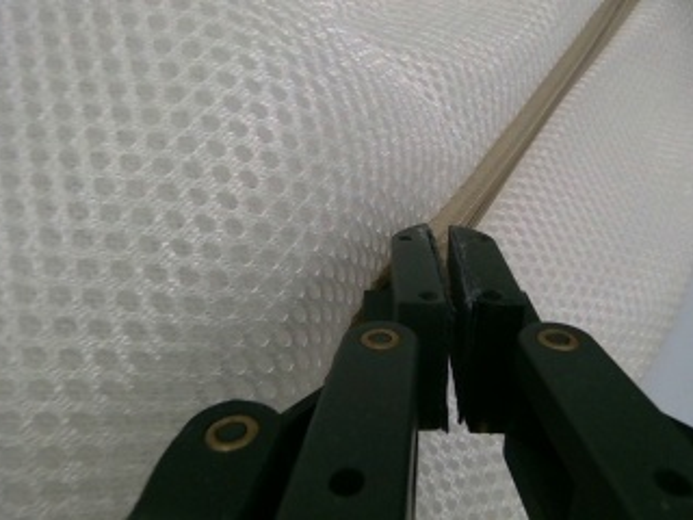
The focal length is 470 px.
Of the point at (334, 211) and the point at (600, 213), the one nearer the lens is the point at (334, 211).
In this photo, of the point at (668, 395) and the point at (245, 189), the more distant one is the point at (668, 395).
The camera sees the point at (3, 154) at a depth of 10.3 cm.
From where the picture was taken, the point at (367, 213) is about 11.1 cm away.
